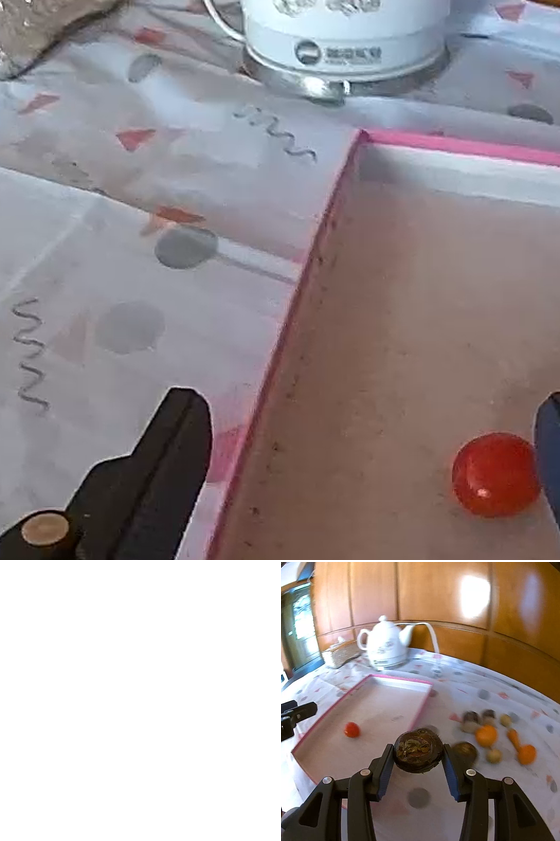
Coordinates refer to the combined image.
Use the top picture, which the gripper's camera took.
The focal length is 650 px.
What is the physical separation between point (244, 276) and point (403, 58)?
0.682ft

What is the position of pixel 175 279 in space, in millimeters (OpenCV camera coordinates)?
(-48, 0, 298)

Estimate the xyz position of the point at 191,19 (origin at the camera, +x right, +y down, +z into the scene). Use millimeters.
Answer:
(-80, -217, 514)

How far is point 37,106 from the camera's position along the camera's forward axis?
0.43 meters

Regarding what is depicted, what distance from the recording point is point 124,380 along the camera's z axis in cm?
25.7

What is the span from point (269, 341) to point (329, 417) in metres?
0.05

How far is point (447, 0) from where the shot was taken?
403 mm

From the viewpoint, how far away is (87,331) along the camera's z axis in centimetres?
27.7

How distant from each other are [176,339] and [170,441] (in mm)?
174

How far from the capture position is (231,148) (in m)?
0.37

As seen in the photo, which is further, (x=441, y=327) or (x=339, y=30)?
(x=339, y=30)

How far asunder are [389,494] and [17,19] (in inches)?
17.43

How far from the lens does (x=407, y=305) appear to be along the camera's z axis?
274mm

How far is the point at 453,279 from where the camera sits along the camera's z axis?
0.28 m

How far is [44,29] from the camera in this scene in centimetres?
48.5

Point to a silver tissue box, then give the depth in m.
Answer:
(17, 4), 0.450 m

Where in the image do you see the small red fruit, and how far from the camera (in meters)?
(493, 476), 0.187 meters

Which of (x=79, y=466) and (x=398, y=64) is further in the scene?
(x=398, y=64)
